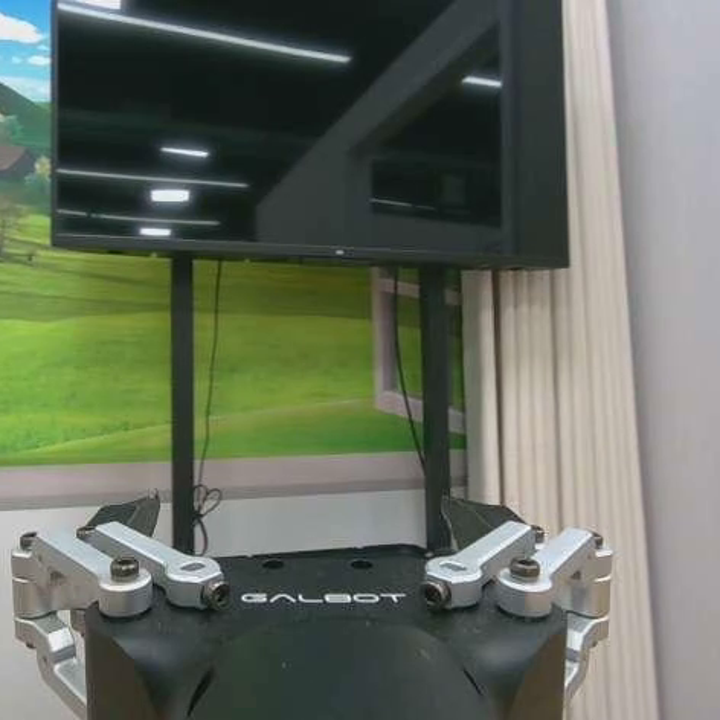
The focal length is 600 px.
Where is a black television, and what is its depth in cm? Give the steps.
Pixel: (296, 122)
Endpoints: (52, 134), (562, 134)
Size in pixels = 562 - 52 = 510 px
Physical size ≈ 94.2 cm
Depth = focal length * physical size / size in pixels = 600 * 94.2 / 510 = 110.8 cm
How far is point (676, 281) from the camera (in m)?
1.21
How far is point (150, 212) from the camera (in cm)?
97.1
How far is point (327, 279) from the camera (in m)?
1.29
